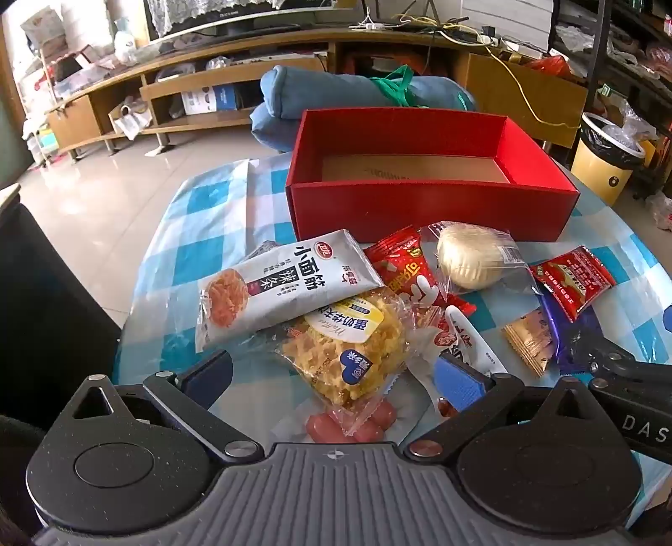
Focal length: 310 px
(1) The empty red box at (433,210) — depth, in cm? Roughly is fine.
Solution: Its depth is about 26cm.
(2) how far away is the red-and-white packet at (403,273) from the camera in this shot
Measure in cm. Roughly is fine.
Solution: It's 24cm away.
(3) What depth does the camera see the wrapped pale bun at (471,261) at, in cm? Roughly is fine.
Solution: The depth is 22cm.
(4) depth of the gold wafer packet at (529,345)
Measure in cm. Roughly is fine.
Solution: Around 21cm.
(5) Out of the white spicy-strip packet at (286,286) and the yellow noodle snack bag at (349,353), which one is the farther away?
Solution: Probably the white spicy-strip packet.
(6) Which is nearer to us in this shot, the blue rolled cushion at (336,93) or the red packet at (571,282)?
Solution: The red packet is the nearer one.
